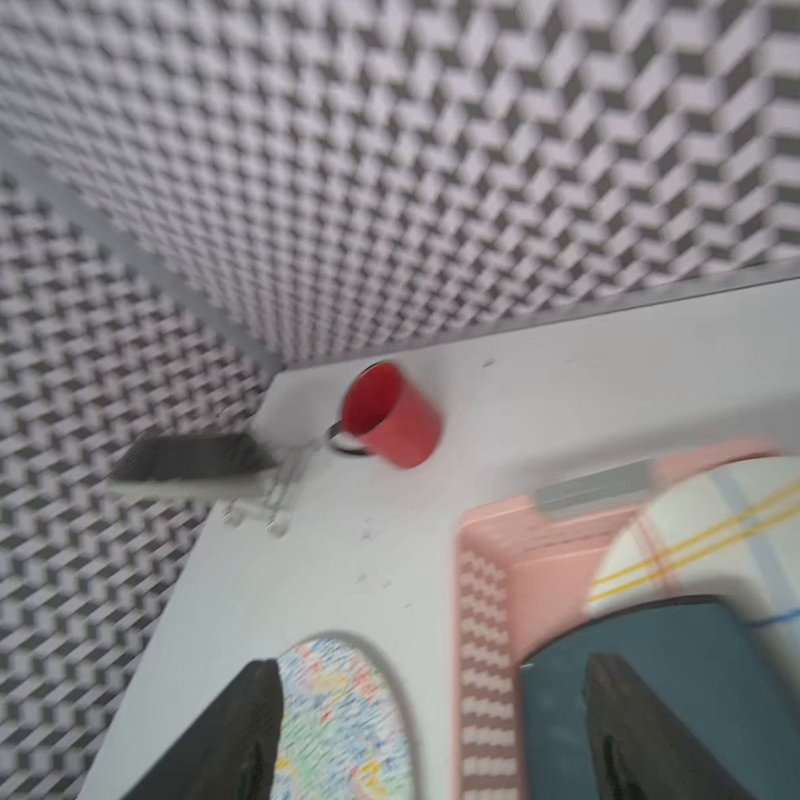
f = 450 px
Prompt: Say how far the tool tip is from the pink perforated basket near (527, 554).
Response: It's 28.3 cm.

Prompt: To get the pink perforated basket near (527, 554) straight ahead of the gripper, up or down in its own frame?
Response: Move the gripper down.

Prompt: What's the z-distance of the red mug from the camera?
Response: I'd say 45.6 cm.

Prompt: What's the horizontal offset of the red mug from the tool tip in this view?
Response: I'd say 0.5 cm to the left.

